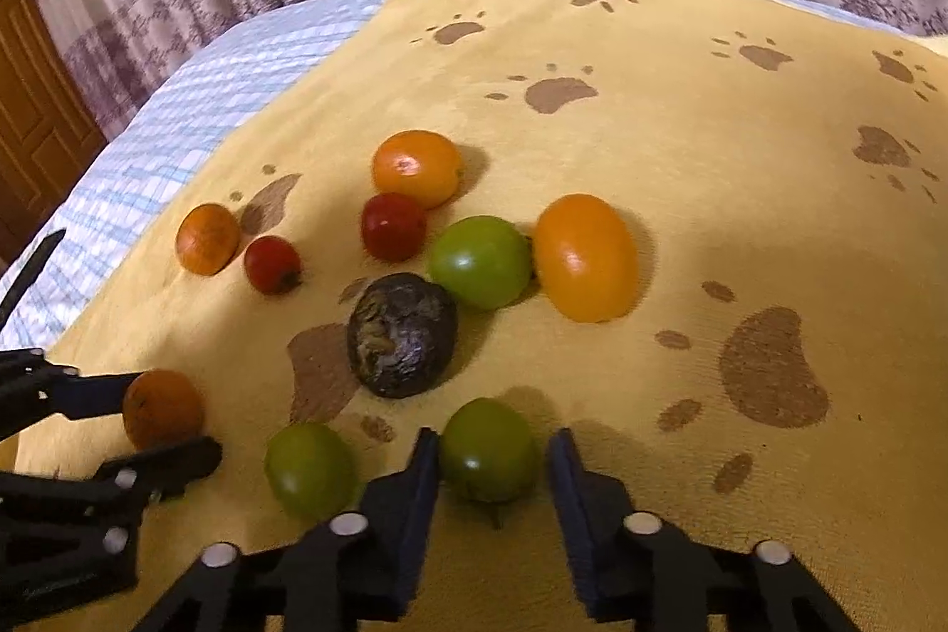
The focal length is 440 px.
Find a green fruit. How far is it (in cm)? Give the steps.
Position in the image: (482, 259)
Endpoints: (442, 232), (525, 288)
Size in pixels = sqrt((525 - 442)**2 + (288 - 232)**2) = 100 px
Real size ~ 3.3 cm
Distance = focal length * real size / size in pixels = 440 * 3.3 / 100 = 14.5 cm
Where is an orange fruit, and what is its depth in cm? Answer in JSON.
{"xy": [419, 163], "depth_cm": 17.0}
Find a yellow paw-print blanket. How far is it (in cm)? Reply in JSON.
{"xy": [790, 385], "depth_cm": 11.2}
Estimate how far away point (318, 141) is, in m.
0.235
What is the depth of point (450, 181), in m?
0.175
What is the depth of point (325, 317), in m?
0.167
